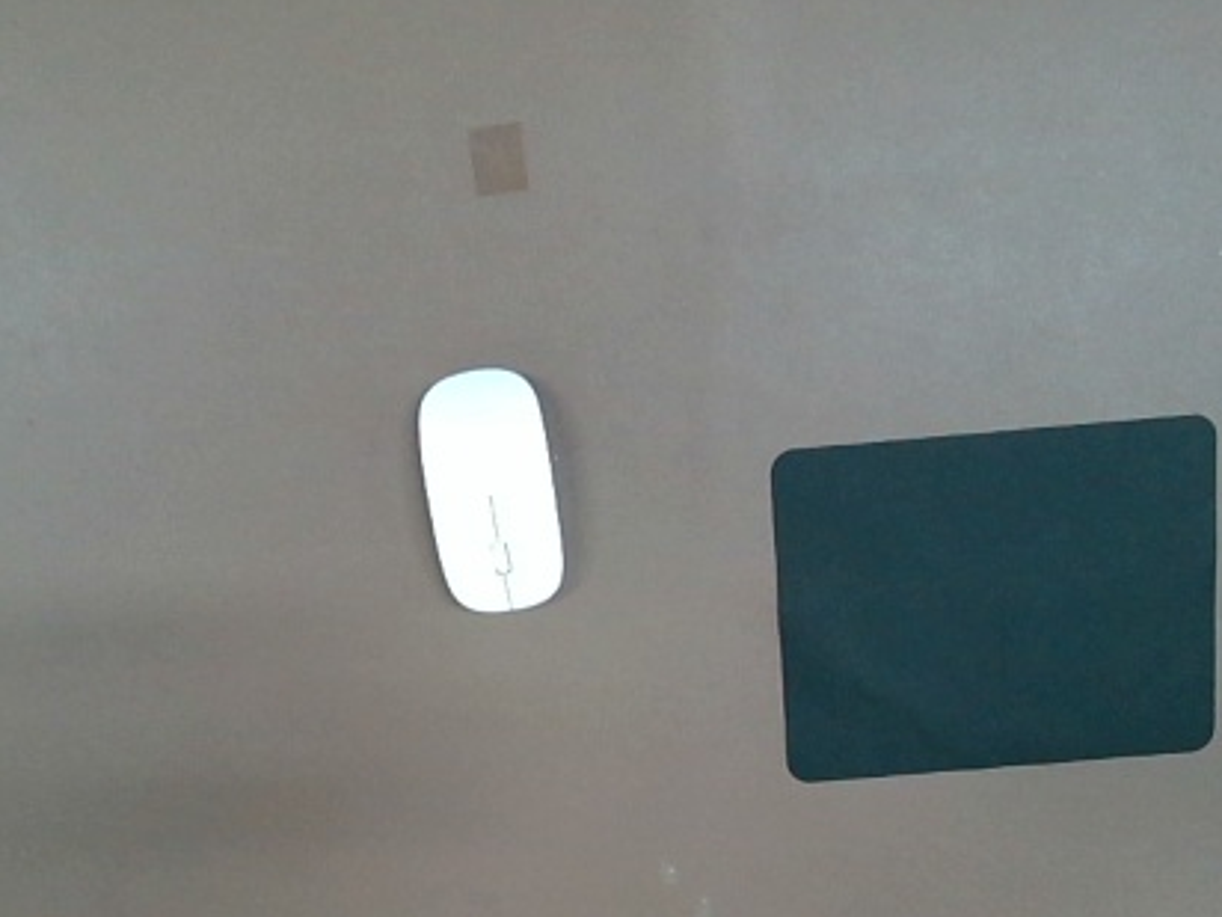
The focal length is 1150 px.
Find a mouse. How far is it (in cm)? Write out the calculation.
Location: (479, 416)
Edge pixels: (472, 369), (508, 609)
Size in pixels = sqrt((508 - 472)^2 + (609 - 369)^2) = 243 px
Actual size ≈ 11.3 cm
Depth = focal length * actual size / size in pixels = 1150 * 11.3 / 243 = 53.5 cm
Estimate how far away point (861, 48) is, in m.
0.503
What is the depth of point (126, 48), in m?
0.511
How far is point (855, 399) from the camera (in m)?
0.530
